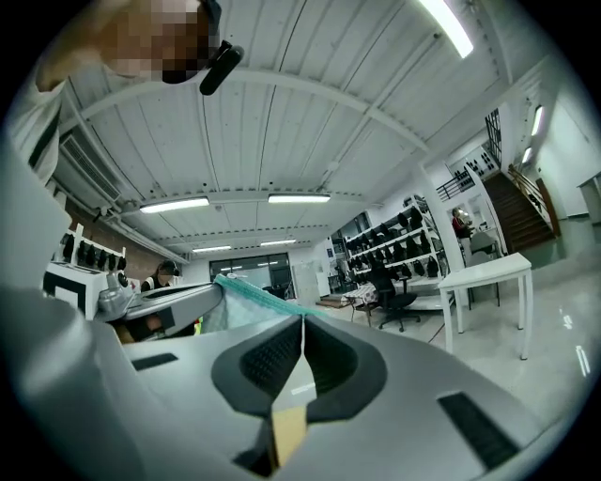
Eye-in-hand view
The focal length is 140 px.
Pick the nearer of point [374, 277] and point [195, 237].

point [374, 277]

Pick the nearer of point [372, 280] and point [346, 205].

point [372, 280]

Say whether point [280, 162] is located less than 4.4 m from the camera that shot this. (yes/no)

yes

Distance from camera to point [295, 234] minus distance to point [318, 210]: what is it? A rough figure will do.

~0.9 m

